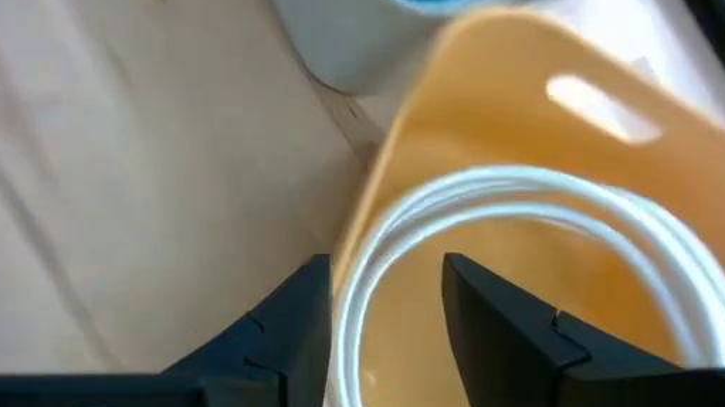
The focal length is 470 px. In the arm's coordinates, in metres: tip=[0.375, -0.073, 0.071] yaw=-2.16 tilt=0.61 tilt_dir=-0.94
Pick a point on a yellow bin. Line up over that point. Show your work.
Yellow bin: at (527, 90)
Spot straight below the gripper: (356, 285)
Gap right in the picture ≈ 0.063 m
Gap up in the picture ≈ 0.072 m
Picture right, in the arm's axes = (cos(yaw), sin(yaw)) = (cos(-2.16), sin(-2.16)) = (-0.556, -0.831)
Picture up, in the arm's axes = (-sin(yaw), cos(yaw)) = (0.831, -0.556)
Move = gap right × picture right + gap up × picture up = 0.063 × (-0.556, -0.831) + 0.072 × (0.831, -0.556) = (0.025, -0.092) m
New position = tip + move = (0.375, -0.073) + (0.025, -0.092) = (0.400, -0.165) m
Length of the move = √(0.025² + (-0.092)²) = 0.095 m
Lined up already (within 0.02 m)? 0.095 ≥ 0.02, so no
